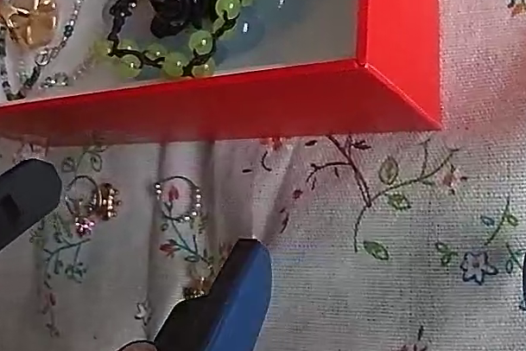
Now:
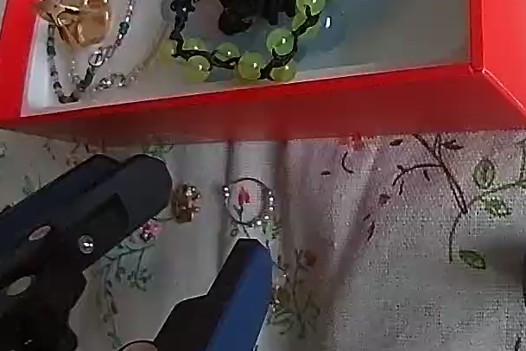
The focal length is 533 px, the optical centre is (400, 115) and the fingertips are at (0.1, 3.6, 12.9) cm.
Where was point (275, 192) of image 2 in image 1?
[202, 190]
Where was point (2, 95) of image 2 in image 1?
out of view
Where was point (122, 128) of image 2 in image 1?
[63, 126]
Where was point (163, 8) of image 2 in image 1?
[104, 12]
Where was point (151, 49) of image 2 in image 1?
[92, 51]
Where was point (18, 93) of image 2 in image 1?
out of view
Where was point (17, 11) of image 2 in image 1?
out of view
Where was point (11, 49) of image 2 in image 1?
out of view
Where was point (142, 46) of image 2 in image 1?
[85, 47]
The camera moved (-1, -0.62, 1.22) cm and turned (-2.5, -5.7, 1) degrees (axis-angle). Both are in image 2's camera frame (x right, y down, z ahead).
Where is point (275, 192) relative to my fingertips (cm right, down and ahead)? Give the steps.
In image 1: (202, 190)
Lens distortion: noticeable, but triangulation still works here
Corrected for the turn = (202, 190) rotated by (2.5, 5.7, -1) degrees = (262, 167)
Shift in y = 167 - 192 = -25 px
Pixels from centre = 167 - 115 = 52 px
Depth = (focal length * move down - pixels from centre * move ahead) / shift = (533 * (-0.62) - 52 * 1.22) / (-25) = (-330.46 - 63.44) / (-25) = -393.9 / (-25) = 15.8 cm
Right of the camera = (x - centre x) * depth / focal length = (275 - 400) * 15.8 / 533 = -3.7 cm
Down from the camera = (y - centre y) * depth / focal length = (192 - 115) * 15.8 / 533 = 2.3 cm
From the fingertips = (right, down, depth) - fingertips = (-3.7, 2.3, 15.8) - (0.1, 3.6, 12.9) = (-3.8, -1.3, 2.9) cm
Between the fingers? no
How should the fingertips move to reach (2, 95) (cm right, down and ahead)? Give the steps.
In image 1: out of view, so can't triangulate
Depth: about 15.3 cm
Right of the camera: about -14.4 cm
Down from the camera: about -0.7 cm
From the fingertips = (right, down, depth) - fingertips = (-14.4, -0.7, 15.3) - (0.1, 3.6, 12.9) = (-14.5, -4.3, 2.4) cm
Between the fingers? no
